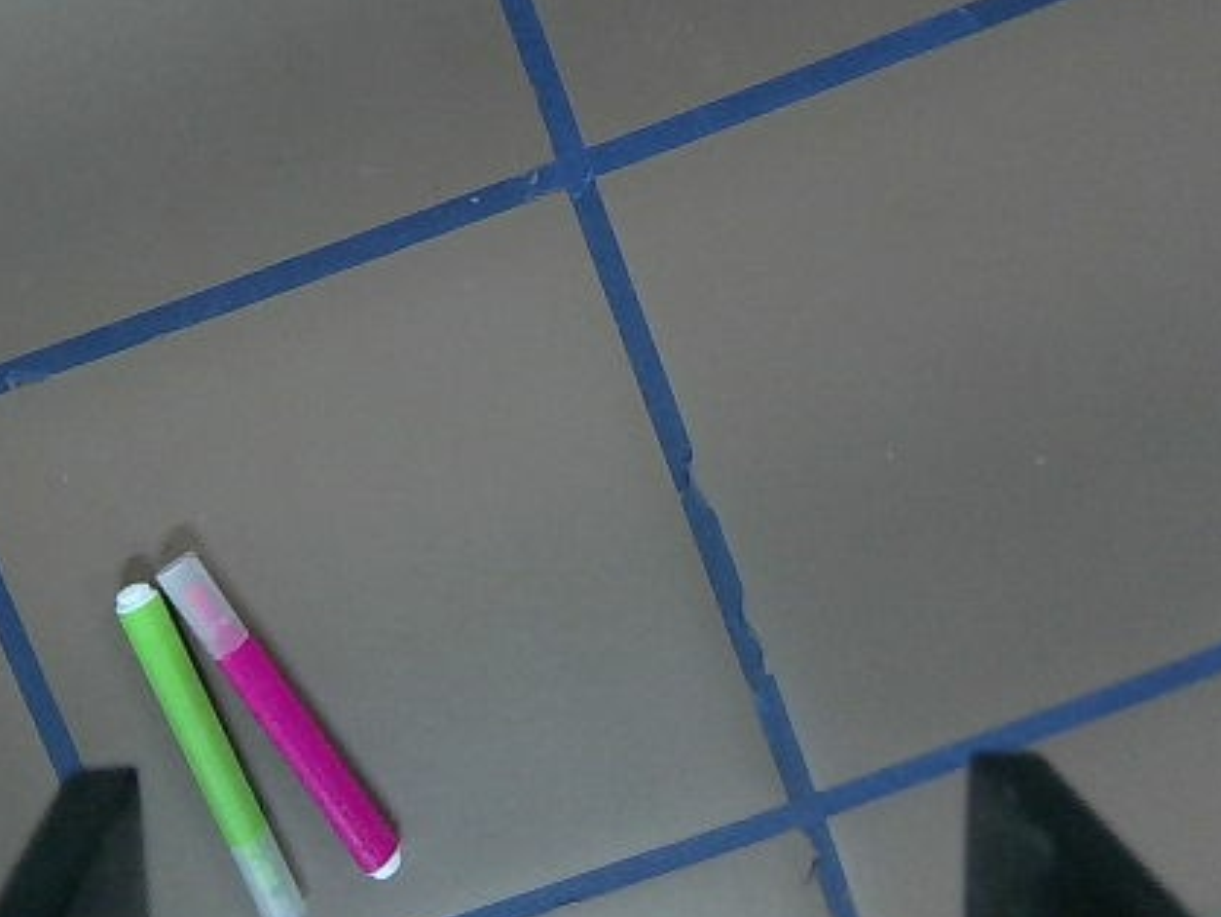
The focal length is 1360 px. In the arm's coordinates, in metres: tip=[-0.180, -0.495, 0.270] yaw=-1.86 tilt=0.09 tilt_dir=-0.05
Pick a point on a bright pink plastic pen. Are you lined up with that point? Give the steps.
Bright pink plastic pen: pixel (302, 740)
Spot straight below the gripper: (507, 461)
Gap right in the picture ≈ -0.068 m
Gap up in the picture ≈ -0.087 m
Picture right, in the arm's axes = (cos(yaw), sin(yaw)) = (cos(-1.86), sin(-1.86)) = (-0.285, -0.958)
Picture up, in the arm's axes = (-sin(yaw), cos(yaw)) = (0.958, -0.285)
Move = gap right × picture right + gap up × picture up = -0.068 × (-0.285, -0.958) + (-0.087) × (0.958, -0.285) = (-0.064, 0.090) m
Goal = tip + move = (-0.180, -0.495) + (-0.064, 0.090) = (-0.244, -0.405) m
Length of the move = √((-0.064)² + 0.090²) = 0.110 m
Lined up (within 0.02 m)? 0.110 ≥ 0.02, so no
